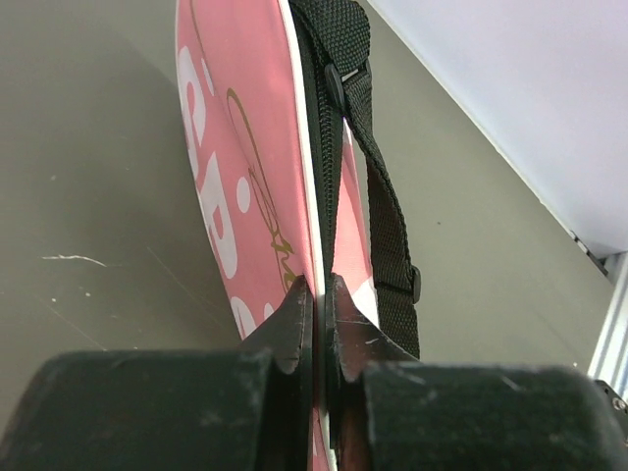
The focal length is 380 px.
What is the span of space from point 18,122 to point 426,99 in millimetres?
415

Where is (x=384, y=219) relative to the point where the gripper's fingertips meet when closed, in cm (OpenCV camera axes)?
(2.6, -2.6, 1.1)

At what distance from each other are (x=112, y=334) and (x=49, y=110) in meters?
0.18

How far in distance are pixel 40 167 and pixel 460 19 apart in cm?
49.1

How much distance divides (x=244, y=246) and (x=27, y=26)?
0.27 meters

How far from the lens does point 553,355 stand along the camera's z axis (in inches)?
18.34

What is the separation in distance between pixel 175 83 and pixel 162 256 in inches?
6.21

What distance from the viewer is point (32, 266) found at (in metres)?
0.27

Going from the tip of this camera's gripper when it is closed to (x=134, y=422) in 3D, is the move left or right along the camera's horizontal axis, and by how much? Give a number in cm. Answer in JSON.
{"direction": "left", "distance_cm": 1.6}

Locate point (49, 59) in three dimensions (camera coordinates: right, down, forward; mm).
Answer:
(-216, -142, 304)

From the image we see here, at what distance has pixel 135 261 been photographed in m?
0.30

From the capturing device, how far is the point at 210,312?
1.022ft

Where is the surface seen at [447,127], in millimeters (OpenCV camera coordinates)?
(162, -137, 479)

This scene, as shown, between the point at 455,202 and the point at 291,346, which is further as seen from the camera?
the point at 455,202

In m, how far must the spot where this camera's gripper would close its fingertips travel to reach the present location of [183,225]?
0.20

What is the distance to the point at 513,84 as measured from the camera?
1.637 ft

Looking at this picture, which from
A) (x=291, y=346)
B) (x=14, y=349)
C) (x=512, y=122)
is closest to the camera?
(x=291, y=346)

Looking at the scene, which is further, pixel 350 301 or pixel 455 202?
pixel 455 202

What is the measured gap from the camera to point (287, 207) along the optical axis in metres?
0.14

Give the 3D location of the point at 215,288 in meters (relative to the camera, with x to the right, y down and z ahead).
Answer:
(-0.086, 0.044, 0.317)

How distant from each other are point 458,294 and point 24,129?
428mm

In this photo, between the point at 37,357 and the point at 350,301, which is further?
the point at 37,357

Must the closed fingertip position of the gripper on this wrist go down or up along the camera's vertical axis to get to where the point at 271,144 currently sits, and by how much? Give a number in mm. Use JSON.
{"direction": "up", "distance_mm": 52}

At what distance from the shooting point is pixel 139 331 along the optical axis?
0.29m

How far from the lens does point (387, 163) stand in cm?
42.4

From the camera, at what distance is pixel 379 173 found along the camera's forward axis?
0.15m

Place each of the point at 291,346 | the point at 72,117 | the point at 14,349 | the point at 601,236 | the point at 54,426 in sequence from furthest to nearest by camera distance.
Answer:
1. the point at 601,236
2. the point at 72,117
3. the point at 14,349
4. the point at 291,346
5. the point at 54,426
